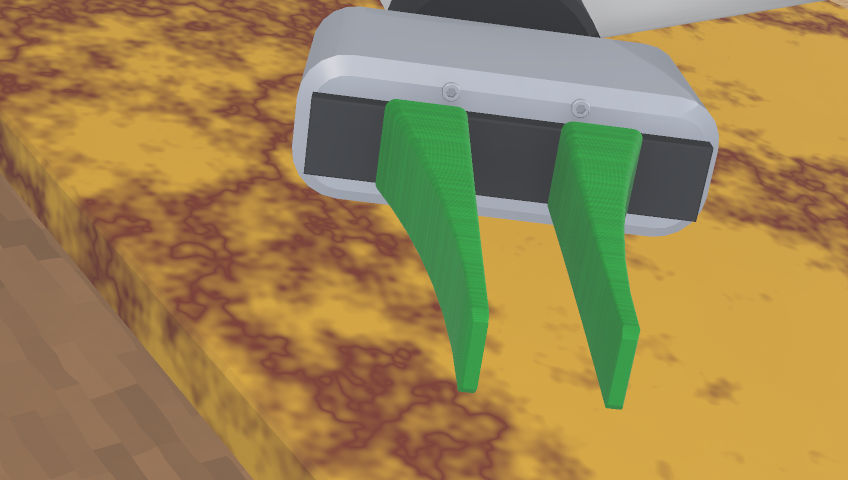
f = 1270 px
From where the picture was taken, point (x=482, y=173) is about 0.332 m away.
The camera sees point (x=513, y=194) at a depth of 0.334 m.
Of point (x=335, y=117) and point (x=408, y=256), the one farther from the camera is point (x=408, y=256).
